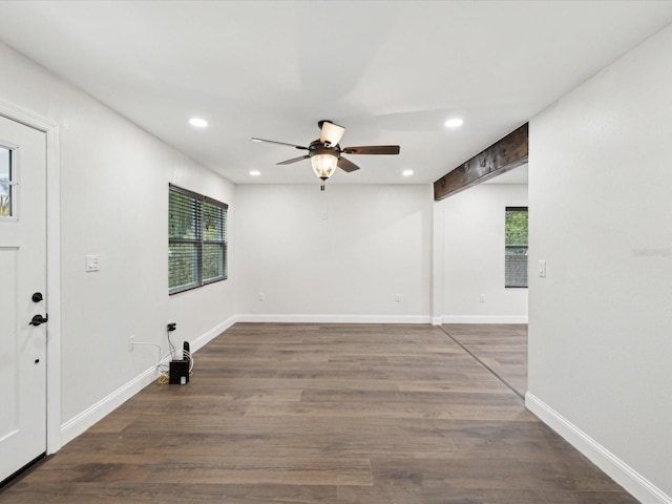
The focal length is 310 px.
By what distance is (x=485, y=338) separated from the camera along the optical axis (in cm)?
452

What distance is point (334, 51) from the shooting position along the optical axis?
66.8 inches

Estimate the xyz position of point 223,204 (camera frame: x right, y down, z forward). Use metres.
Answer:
(-1.76, -0.74, 4.80)

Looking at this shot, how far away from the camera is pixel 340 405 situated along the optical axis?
258 centimetres

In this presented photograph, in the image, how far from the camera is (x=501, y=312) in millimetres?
5387

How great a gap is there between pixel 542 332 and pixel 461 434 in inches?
39.7

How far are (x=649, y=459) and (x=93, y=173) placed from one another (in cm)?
388

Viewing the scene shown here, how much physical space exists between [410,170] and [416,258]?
1.63m

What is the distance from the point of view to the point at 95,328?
2.31 metres

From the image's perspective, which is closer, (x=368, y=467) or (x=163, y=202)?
(x=368, y=467)

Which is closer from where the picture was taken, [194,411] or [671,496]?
[671,496]

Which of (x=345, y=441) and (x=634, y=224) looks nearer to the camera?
(x=634, y=224)

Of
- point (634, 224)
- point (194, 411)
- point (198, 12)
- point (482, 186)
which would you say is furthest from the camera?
point (482, 186)

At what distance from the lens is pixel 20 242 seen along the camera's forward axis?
1.77 m

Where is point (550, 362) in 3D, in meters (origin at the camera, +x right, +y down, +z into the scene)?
(1.62, 0.83, 2.32)

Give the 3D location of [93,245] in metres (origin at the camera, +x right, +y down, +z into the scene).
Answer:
(-1.81, -0.05, 2.31)

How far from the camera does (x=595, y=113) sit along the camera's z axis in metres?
1.92

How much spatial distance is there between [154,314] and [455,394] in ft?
9.78

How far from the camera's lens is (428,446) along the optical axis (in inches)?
81.2

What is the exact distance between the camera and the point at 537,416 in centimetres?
244

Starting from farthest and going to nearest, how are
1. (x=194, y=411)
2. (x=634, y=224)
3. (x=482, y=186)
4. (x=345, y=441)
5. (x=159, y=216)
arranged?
(x=482, y=186) > (x=159, y=216) > (x=194, y=411) > (x=345, y=441) > (x=634, y=224)

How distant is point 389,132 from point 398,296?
3164 millimetres

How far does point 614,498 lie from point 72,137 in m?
3.94
